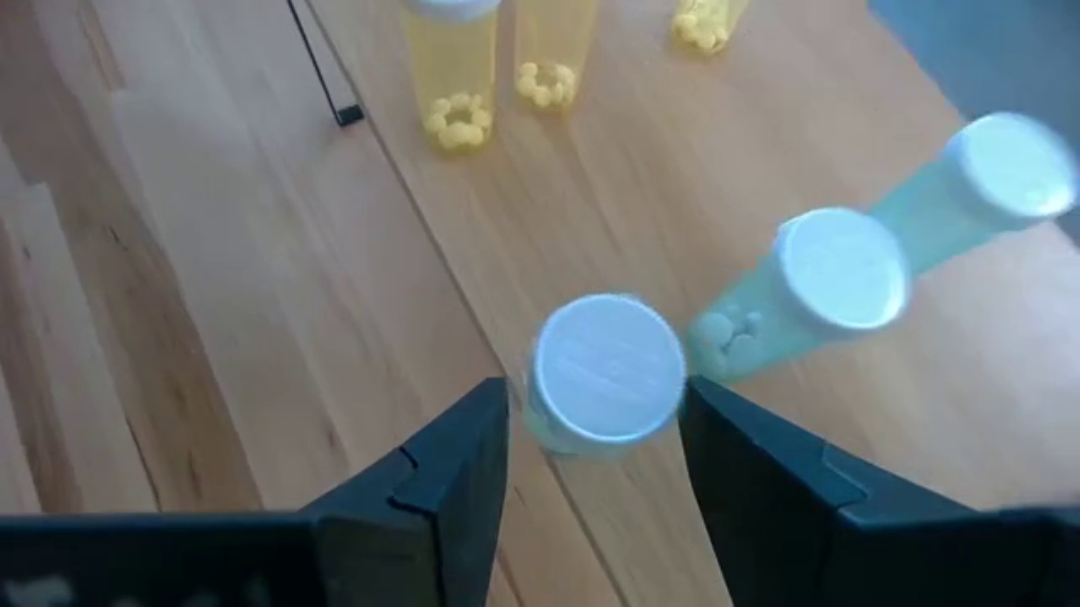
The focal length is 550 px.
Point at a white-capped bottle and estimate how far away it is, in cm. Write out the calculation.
Pixel: (604, 376)
Edges: (605, 294), (605, 452)
Size in pixels = 452 - 294 = 158 px
Actual size ≈ 2.7 cm
Depth = focal length · actual size / size in pixels = 550 · 2.7 / 158 = 9.4 cm
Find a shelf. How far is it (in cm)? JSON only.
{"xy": [253, 304], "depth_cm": 30.0}
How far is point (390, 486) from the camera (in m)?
0.063
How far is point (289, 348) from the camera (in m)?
0.295
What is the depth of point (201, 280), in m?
0.301
